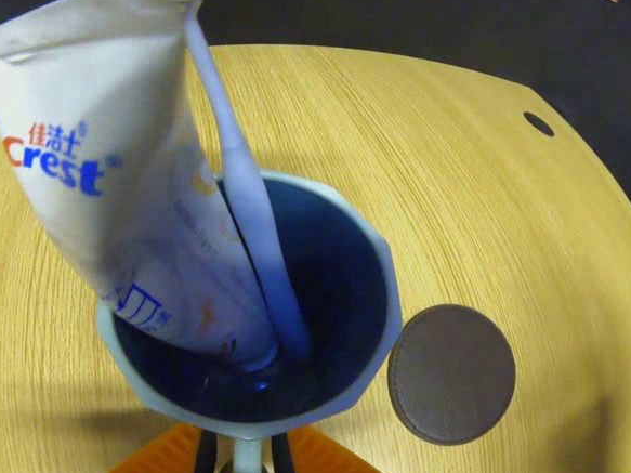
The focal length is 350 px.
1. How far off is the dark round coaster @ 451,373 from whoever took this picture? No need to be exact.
178 mm.
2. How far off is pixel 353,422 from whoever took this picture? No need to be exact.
154 mm.
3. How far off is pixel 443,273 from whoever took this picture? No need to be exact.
218 mm.
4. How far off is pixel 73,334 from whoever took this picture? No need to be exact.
146 mm.
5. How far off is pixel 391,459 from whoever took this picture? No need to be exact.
147 mm.
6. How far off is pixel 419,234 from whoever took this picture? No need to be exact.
231 mm.
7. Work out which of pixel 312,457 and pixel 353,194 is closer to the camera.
Pixel 312,457.
